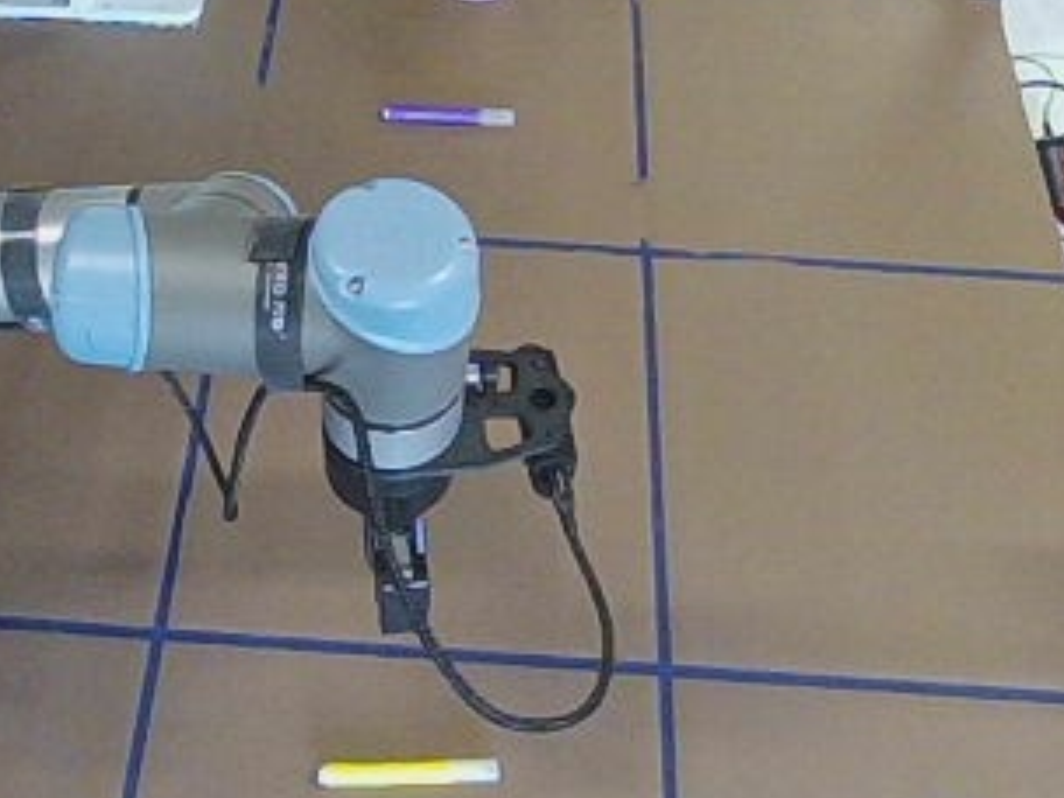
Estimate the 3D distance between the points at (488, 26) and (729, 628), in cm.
69.4
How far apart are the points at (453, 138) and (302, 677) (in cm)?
56.5
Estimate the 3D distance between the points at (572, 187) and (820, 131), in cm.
27.2
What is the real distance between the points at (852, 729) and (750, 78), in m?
0.678
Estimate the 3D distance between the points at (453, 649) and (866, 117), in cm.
71.2
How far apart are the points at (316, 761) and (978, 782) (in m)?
0.491
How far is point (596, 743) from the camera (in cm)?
97.5
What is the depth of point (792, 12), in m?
1.425
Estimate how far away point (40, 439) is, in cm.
112.2
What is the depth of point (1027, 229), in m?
1.256
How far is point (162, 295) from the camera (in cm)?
57.7
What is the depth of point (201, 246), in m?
0.583
